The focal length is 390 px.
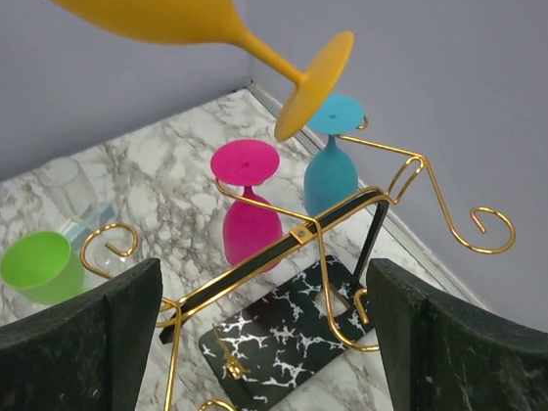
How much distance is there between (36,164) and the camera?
32.84 inches

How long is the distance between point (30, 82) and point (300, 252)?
23.19 inches

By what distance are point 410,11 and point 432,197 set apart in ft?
0.933

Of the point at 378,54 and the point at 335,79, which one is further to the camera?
the point at 378,54

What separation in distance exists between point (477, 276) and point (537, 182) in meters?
0.210

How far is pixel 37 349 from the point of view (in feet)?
0.233

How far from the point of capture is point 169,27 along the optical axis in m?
0.195

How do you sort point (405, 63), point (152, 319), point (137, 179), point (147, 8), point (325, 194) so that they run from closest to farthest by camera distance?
point (152, 319) < point (147, 8) < point (325, 194) < point (405, 63) < point (137, 179)

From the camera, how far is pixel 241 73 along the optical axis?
985 millimetres

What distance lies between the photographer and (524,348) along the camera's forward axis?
0.188ft

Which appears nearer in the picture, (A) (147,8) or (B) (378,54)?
(A) (147,8)

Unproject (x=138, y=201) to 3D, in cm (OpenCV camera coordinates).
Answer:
(-26.0, -0.8, 74.6)

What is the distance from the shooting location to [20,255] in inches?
19.16

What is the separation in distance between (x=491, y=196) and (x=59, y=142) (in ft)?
2.719

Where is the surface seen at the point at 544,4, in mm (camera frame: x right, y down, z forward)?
(272, -202, 383)

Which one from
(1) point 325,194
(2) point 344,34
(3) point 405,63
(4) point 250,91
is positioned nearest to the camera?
(2) point 344,34

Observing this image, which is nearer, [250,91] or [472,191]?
[472,191]

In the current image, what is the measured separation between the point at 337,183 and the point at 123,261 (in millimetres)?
394

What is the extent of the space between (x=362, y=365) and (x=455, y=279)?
230 mm

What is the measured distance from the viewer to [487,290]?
608 millimetres

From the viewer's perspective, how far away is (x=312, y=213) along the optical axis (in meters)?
0.565

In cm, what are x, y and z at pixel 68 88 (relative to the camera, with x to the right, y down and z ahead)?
(-40.6, -23.0, 76.8)

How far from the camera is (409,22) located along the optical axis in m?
0.529
